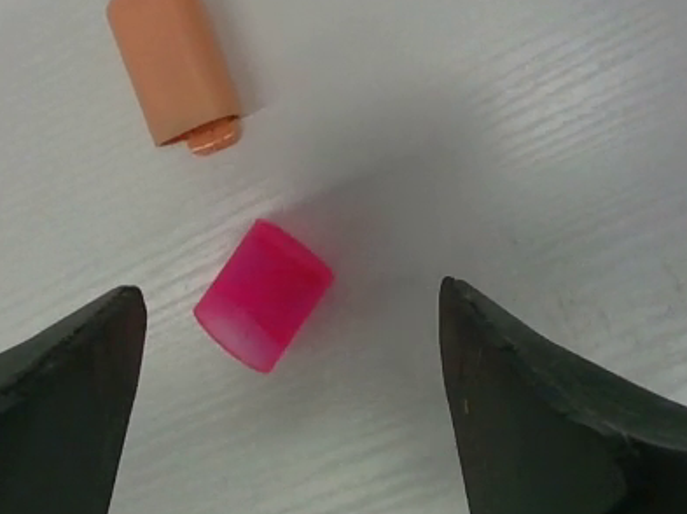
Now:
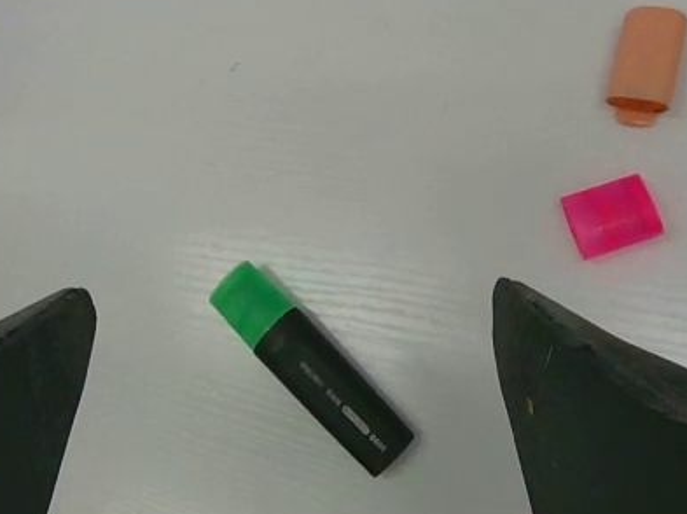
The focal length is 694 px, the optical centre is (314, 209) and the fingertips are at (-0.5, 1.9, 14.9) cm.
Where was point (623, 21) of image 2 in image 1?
[113, 30]
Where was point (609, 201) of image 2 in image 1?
[247, 277]
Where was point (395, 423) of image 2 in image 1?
out of view
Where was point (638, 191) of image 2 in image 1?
[277, 239]
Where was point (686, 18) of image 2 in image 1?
out of view
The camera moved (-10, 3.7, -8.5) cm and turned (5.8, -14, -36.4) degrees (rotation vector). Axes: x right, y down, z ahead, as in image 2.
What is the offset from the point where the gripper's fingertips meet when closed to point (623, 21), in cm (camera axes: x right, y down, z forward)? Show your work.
Same point in image 1: (113, 30)
Lens distortion: small
With the camera's turn undone = (113, 30) rotated by (-5.8, 14, 36.4) degrees = (396, 73)
Disparity in x = 396 - 623 = -227 px
Pixels from centre = 396 - 314 = 82 px
Depth = (focal length * move right - pixels from centre * move ahead) / disparity = (694 * (-10) - 82 * (-8.5)) / (-227) = (-6940 - (-697)) / (-227) = -6243 / (-227) = 27.5 cm
Right of the camera ≈ 12.4 cm
Down from the camera ≈ -7.5 cm
From the fingertips = (right, down, depth) - fingertips = (12.4, -7.5, 27.5) - (-0.5, 1.9, 14.9) = (12.9, -9.4, 12.6) cm
Between the fingers? no
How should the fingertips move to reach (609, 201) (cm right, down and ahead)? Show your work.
Same point in image 1: (247, 277)
Lens distortion: small
With the camera's turn undone = (247, 277) rotated by (-5.8, 14, 36.4) degrees = (357, 343)
Disparity in x = 357 - 609 = -252 px
Pixels from centre = 357 - 314 = 43 px
Depth = (focal length * move right - pixels from centre * move ahead) / disparity = (694 * (-10) - 43 * (-8.5)) / (-252) = (-6940 - (-365.5)) / (-252) = -6574.5 / (-252) = 26.1 cm
Right of the camera = (x - centre x) * depth / focal length = (609 - 314) * 26.1 / 694 = 11.1 cm
Down from the camera = (y - centre y) * depth / focal length = (201 - 209) * 26.1 / 694 = -0.3 cm
From the fingertips = (right, down, depth) - fingertips = (11.1, -0.3, 26.1) - (-0.5, 1.9, 14.9) = (11.6, -2.2, 11.2) cm
Between the fingers? no
